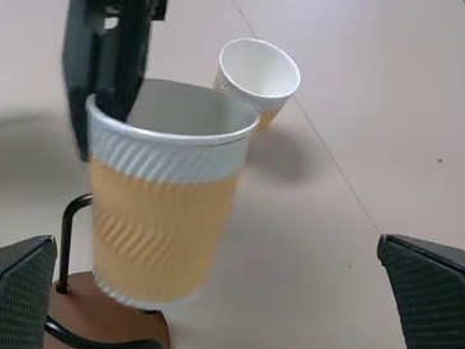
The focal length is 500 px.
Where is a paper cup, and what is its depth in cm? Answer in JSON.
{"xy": [166, 166], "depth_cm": 18.8}
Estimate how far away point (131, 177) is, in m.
0.19
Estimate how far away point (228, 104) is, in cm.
24.0
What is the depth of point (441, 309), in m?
0.08
